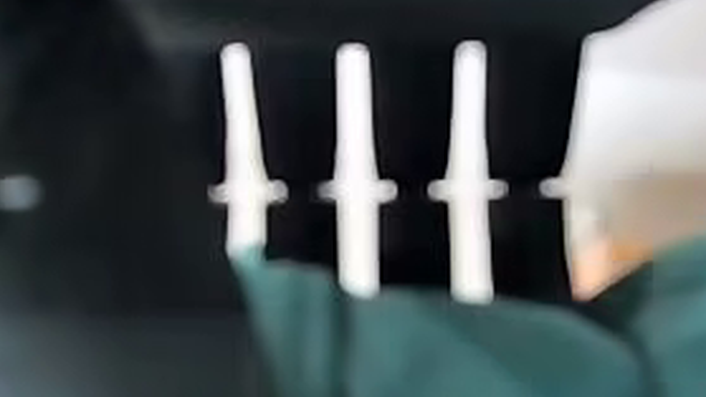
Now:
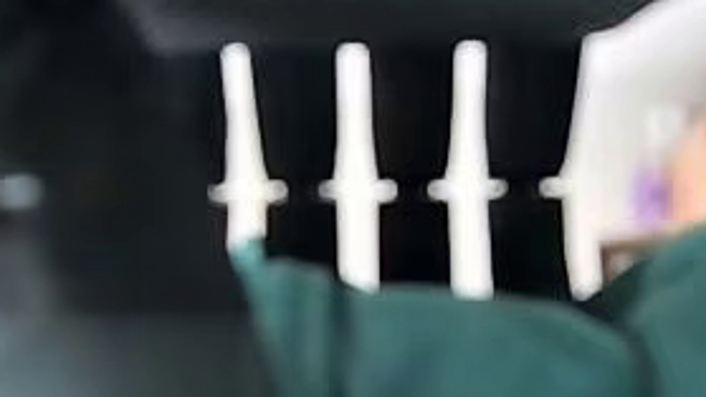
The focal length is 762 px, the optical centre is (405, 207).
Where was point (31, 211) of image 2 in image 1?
on the gripper
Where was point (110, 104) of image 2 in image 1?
on the gripper
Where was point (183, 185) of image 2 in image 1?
on the gripper
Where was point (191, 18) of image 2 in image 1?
on the gripper
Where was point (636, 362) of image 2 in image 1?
on the gripper
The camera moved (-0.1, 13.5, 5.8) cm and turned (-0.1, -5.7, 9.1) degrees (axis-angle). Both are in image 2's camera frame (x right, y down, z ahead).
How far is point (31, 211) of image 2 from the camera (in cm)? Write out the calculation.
Match in image 1: it moves with the camera, so can't triangulate
Depth by eye ≈ 6.2 cm
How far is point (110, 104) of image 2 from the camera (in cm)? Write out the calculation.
Match in image 1: it moves with the camera, so can't triangulate
Depth by eye ≈ 6.6 cm
